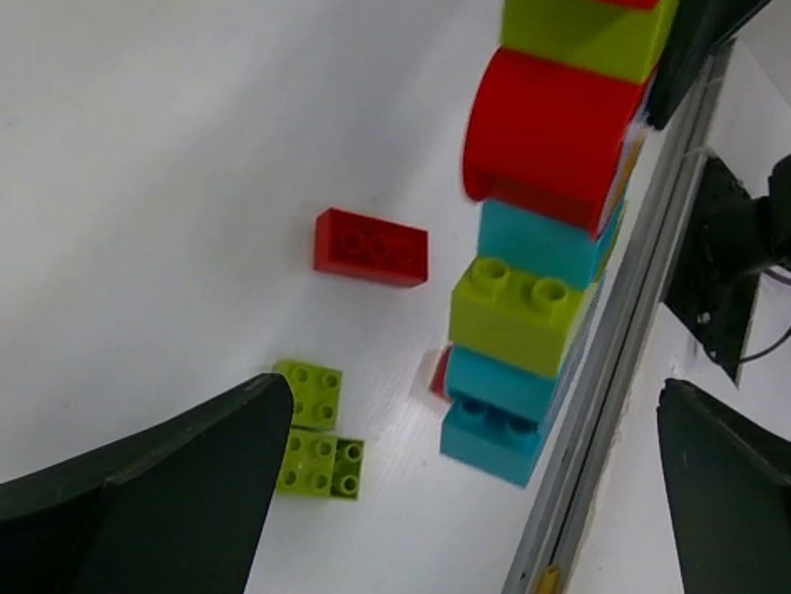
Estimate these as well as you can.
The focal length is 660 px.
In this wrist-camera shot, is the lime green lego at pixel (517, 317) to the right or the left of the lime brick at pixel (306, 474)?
Right.
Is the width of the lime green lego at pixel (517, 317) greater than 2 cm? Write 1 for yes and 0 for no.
1
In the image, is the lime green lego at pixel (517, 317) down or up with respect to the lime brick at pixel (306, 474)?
Up.
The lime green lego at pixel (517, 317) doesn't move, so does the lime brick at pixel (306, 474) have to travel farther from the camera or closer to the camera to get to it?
Closer.
